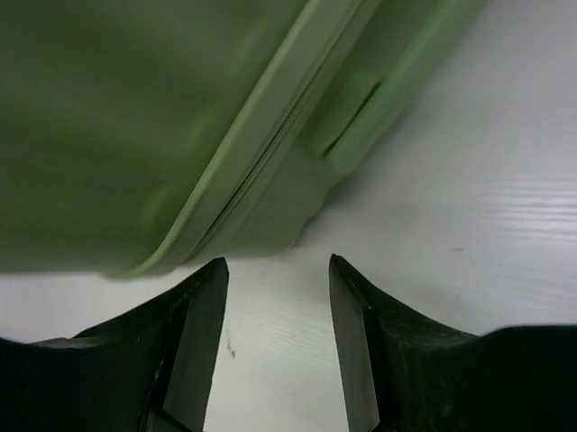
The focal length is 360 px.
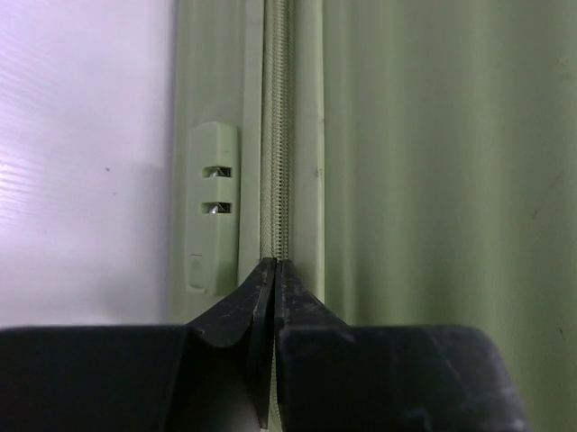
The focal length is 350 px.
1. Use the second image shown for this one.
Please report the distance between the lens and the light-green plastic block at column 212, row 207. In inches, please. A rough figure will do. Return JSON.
{"result_in": 6}
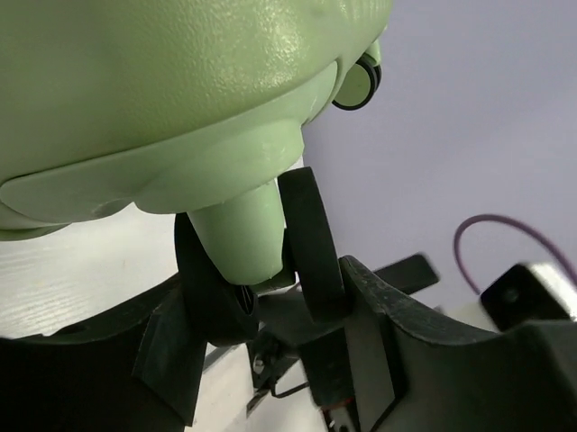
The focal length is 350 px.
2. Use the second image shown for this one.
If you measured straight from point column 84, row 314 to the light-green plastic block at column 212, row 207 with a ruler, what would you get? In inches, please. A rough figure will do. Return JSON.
{"result_in": 5}
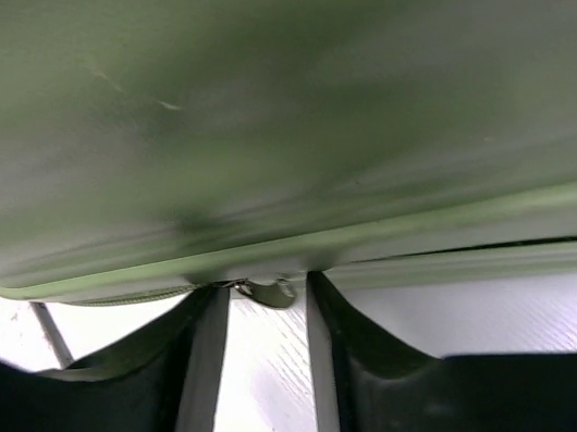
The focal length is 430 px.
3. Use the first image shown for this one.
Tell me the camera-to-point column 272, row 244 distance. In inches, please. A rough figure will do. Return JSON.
{"result_in": 9}
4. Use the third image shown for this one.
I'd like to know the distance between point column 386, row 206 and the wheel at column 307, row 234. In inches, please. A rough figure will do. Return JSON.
{"result_in": 28}
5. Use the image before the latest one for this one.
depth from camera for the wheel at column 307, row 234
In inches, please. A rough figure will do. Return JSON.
{"result_in": 4}
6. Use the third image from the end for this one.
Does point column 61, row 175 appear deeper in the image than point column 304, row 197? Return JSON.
{"result": true}
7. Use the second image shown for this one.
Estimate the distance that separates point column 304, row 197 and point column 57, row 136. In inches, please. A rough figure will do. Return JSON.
{"result_in": 6}
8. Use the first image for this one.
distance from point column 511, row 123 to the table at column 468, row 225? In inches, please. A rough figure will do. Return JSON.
{"result_in": 3}
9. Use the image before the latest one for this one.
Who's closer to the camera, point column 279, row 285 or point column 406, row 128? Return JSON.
{"result": "point column 279, row 285"}
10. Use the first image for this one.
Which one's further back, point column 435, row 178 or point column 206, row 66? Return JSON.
{"result": "point column 435, row 178"}
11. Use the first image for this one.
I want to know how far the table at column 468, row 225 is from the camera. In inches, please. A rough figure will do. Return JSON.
{"result_in": 8}
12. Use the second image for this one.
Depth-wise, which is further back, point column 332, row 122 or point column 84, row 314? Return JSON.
{"result": "point column 84, row 314"}
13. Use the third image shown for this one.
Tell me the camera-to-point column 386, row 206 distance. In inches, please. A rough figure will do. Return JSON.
{"result_in": 31}
